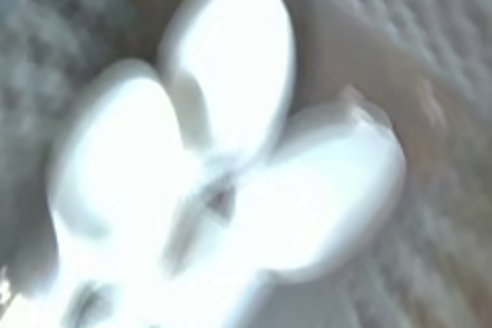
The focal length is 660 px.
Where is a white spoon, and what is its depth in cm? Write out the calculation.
Location: (226, 64)
Edges: (168, 88), (293, 44)
Size in pixels = √((293 - 168)² + (88 - 44)²) = 133 px
True size ≈ 4.0 cm
Depth = focal length · true size / size in pixels = 660 · 4.0 / 133 = 19.8 cm
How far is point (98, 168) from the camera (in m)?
0.207
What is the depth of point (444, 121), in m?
0.215
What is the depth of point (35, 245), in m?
0.220
